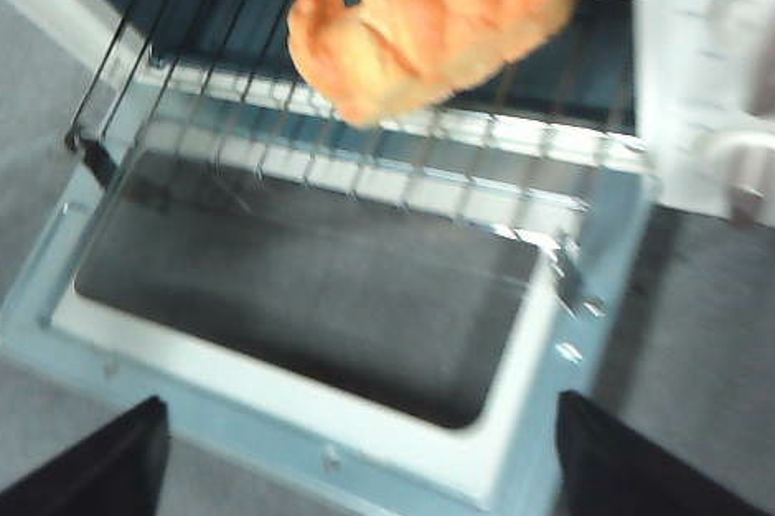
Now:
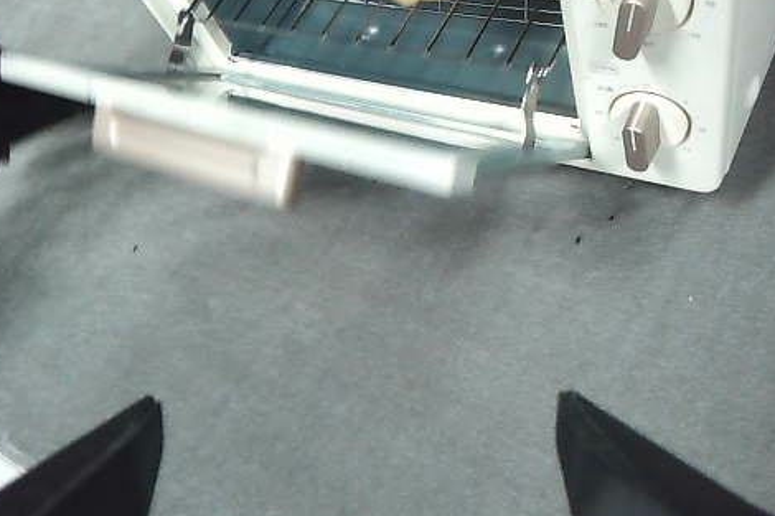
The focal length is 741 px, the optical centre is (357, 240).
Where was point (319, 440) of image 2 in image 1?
out of view
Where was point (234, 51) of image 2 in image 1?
[156, 53]
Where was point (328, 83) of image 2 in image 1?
[288, 96]
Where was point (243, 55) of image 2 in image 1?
[168, 56]
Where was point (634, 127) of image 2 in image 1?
[752, 186]
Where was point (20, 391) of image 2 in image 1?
out of view
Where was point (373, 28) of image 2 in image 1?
hidden
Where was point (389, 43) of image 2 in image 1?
hidden
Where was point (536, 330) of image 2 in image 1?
hidden
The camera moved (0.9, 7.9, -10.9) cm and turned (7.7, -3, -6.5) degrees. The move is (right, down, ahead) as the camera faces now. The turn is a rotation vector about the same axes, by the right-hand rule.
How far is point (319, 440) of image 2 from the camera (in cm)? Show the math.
Same point in image 1: out of view, so can't triangulate
Depth ≈ 40.5 cm
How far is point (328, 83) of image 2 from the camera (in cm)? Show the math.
Same point in image 1: (288, 96)
Lens distortion: small
Without the rotation = (288, 96) rotated by (-7.7, 3, 6.5) degrees = (339, 193)
Parallax in y = 193 − 83 = 110 px
Pixels from centre = 193 − 240 = -47 px
Depth = (focal length × move down − pixels from centre × move ahead) ÷ parallax = (741 × 7.9 − (-47) × (-10.9)) ÷ 110 = (5853.9 − 512.3) ÷ 110 = 5341.6 ÷ 110 = 48.6 cm
